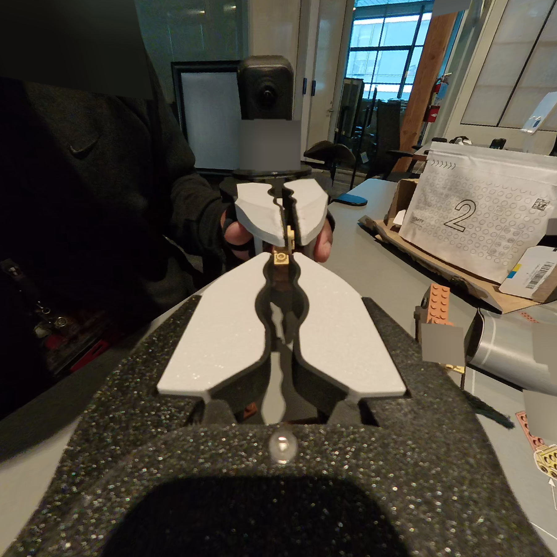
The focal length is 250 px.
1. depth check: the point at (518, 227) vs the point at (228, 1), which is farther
point at (228, 1)
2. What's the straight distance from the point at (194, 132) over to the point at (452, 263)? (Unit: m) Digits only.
0.818
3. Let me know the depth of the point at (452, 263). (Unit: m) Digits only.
0.336
